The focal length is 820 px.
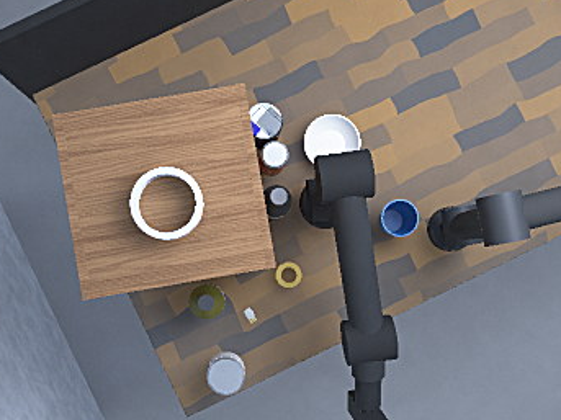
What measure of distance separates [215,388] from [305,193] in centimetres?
42.9

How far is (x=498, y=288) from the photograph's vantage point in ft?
8.458

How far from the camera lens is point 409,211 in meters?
1.660

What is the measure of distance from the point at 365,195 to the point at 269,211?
238 millimetres

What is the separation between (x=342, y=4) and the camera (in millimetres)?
1748

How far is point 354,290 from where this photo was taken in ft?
4.716

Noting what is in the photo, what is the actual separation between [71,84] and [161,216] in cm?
73.6

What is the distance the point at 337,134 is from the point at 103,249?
2.524 ft

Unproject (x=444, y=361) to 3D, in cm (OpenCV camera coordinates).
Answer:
(50.7, 47.1, 255.1)

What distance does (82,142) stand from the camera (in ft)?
3.534

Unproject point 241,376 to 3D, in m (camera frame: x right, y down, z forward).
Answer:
(-0.075, 0.321, 1.568)

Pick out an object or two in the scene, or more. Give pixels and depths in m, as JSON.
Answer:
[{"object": "jar", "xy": [265, 123], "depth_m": 1.581}, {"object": "bowl", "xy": [331, 136], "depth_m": 1.721}, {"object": "cup", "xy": [399, 218], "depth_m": 1.716}]

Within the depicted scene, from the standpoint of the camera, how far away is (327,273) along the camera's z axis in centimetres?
170.3

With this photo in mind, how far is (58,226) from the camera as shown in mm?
2515

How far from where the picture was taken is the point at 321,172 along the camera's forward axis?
1.361 m
